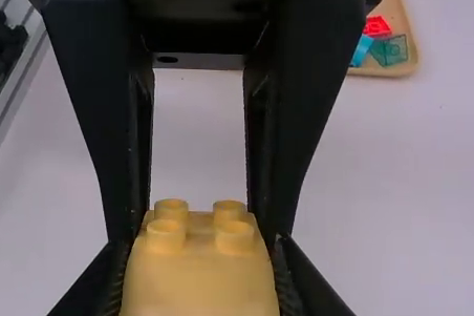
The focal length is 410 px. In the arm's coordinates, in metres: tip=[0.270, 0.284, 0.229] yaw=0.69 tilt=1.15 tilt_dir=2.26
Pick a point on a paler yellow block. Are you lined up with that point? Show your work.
Paler yellow block: pixel (199, 298)
Spot straight below the gripper: (198, 260)
Gap right in the picture ≈ 0.001 m
Gap up in the picture ≈ -0.011 m
Picture right, in the arm's axes = (cos(yaw), sin(yaw)) = (cos(0.69), sin(0.69)) = (0.771, 0.637)
Picture up, in the arm's axes = (-sin(yaw), cos(yaw)) = (-0.637, 0.771)
Move = gap right × picture right + gap up × picture up = 0.001 × (0.771, 0.637) + (-0.011) × (-0.637, 0.771) = (0.008, -0.008) m
New position = tip + move = (0.270, 0.284) + (0.008, -0.008) = (0.278, 0.276) m
Length of the move = √(0.008² + (-0.008)²) = 0.011 m
Lined up (within 0.02 m)? 0.011 < 0.02, so yes
